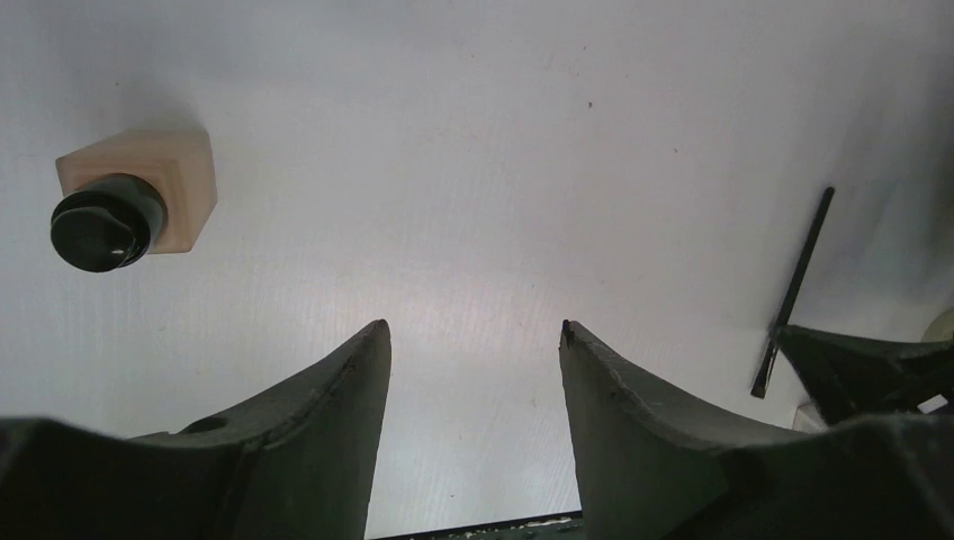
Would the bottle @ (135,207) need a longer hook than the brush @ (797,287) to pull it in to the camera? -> No
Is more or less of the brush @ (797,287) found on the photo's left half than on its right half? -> Less
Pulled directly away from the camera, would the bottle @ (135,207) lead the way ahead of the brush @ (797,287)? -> No
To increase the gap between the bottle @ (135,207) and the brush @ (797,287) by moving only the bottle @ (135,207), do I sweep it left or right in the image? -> Left
